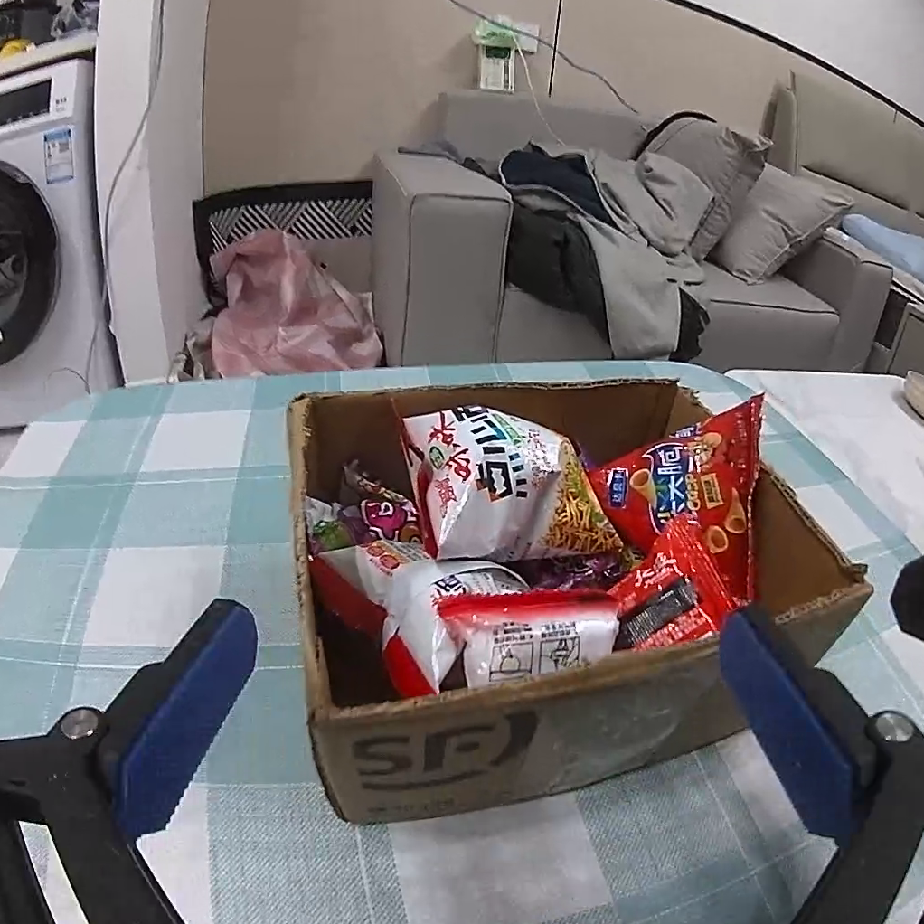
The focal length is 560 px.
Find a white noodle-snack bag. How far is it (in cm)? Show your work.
Pixel: (500, 488)
Endpoints: (414, 489), (585, 475)
Span in the image = √((585 − 414)² + (489 − 475)²) = 172 px
Real span ≈ 8.3 cm
Depth = focal length × real span / span in the image = 560 × 8.3 / 172 = 27.0 cm
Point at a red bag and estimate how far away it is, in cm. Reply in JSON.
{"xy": [701, 468], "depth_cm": 26.8}
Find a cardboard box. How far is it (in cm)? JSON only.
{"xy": [394, 758], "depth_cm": 16.4}
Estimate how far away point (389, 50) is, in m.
1.741
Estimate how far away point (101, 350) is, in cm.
136.8
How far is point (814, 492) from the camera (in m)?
0.495
